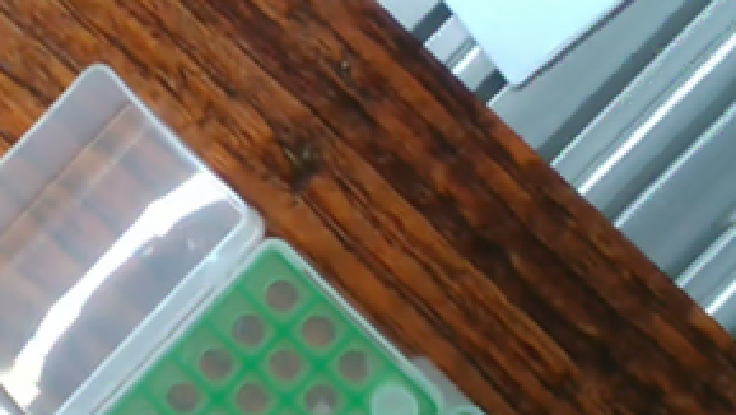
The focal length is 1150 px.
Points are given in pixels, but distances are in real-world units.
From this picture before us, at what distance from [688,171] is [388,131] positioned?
13.6cm

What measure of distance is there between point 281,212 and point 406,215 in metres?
0.057

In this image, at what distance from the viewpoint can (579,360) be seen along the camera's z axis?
53.4 cm

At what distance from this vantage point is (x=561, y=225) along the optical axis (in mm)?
532

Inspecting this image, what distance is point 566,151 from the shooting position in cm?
53.3

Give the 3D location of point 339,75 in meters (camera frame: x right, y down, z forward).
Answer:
(-0.013, -0.060, 0.526)

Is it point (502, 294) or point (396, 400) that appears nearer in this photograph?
point (396, 400)

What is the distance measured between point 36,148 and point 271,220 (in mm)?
128

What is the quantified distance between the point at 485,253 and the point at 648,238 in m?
0.073

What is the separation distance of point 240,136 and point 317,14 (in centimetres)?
6.5

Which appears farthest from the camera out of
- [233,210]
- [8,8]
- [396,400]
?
[8,8]

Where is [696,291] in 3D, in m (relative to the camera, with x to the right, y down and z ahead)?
(0.148, 0.038, 0.537)

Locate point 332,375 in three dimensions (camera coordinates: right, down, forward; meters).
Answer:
(-0.012, 0.058, 0.392)

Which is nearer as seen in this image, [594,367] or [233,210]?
[233,210]

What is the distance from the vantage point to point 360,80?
52.7cm

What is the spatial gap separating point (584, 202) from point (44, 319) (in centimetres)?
24.6

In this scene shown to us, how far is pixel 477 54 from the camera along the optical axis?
53.0 cm

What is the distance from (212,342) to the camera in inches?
15.37

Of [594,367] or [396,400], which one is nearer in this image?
[396,400]

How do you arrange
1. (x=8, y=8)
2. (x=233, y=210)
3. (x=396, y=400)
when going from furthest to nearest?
(x=8, y=8)
(x=233, y=210)
(x=396, y=400)

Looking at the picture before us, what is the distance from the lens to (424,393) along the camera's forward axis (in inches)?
15.42

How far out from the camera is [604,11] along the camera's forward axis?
53.1 centimetres

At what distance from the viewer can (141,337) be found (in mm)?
402
